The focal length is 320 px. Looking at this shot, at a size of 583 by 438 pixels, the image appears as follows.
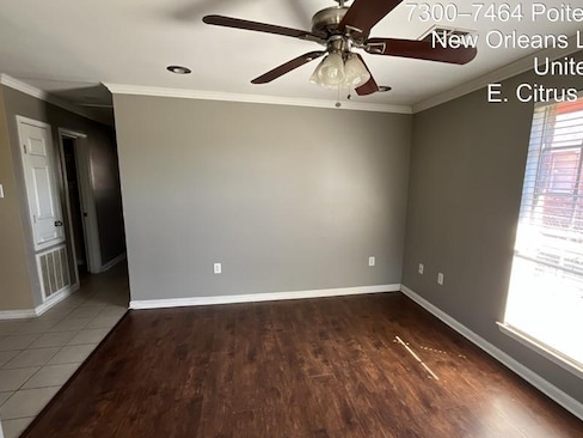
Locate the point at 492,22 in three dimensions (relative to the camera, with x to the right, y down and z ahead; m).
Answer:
(1.14, -1.10, 1.75)

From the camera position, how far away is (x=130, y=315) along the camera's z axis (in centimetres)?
345

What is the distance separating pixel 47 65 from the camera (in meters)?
2.72

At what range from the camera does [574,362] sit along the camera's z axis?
1831 millimetres

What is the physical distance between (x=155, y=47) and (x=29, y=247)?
8.03ft

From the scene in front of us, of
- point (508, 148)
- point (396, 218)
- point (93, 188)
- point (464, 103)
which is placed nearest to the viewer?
point (508, 148)

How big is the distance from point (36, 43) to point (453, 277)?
3.77 m

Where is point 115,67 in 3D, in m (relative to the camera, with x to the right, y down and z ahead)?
(-1.39, -1.20, 2.75)

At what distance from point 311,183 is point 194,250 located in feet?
4.97

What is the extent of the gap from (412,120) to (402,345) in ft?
8.55

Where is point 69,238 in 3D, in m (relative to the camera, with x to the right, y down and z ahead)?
(-2.71, 0.26, 4.16)

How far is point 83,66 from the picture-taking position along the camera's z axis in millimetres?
2727

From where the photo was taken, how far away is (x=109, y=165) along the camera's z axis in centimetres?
536

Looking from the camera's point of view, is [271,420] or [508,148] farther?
[508,148]

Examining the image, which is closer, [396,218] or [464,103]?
[464,103]

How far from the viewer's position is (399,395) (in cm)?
206

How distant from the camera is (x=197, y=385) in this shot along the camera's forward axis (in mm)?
2240

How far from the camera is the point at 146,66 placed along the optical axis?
106 inches

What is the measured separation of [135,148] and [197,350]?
2.08 metres

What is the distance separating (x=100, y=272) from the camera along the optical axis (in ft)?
16.3

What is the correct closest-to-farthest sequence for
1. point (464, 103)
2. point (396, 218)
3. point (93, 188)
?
point (464, 103) → point (396, 218) → point (93, 188)

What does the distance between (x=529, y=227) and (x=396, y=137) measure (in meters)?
1.97

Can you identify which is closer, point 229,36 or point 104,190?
point 229,36
